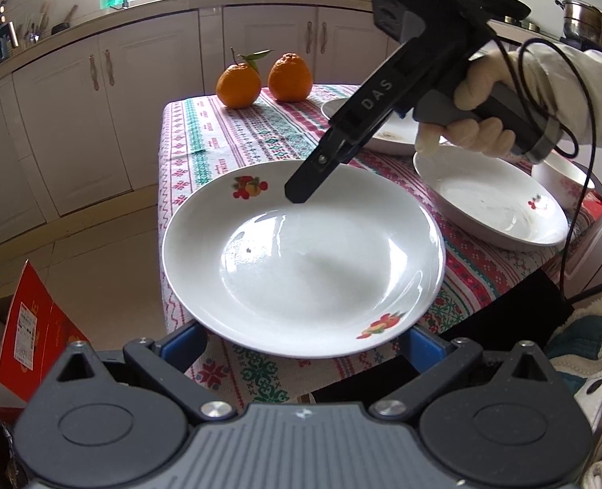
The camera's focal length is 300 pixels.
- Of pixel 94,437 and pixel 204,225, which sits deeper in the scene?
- Pixel 204,225 is the farther one.
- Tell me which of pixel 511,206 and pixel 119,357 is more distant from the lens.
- Pixel 511,206 is deeper.
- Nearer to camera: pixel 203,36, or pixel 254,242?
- pixel 254,242
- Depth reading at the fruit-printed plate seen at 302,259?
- Estimated at 195 mm.
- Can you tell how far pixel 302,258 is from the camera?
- Estimated at 196 mm.
